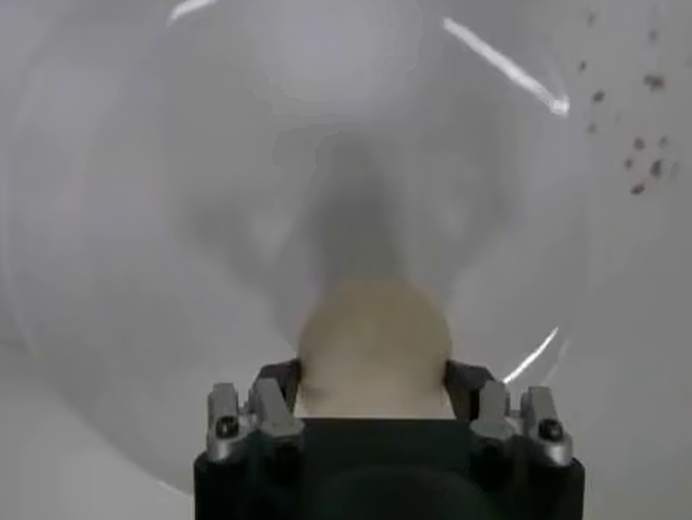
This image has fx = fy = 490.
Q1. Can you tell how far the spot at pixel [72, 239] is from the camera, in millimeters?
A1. 260 mm

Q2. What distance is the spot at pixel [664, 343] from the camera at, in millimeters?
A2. 312 mm

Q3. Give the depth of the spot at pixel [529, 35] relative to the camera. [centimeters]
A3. 29.5 cm

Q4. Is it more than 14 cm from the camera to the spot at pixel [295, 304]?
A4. yes

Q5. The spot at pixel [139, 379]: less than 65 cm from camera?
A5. yes

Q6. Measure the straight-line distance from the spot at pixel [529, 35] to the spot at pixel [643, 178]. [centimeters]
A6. 11.7 cm

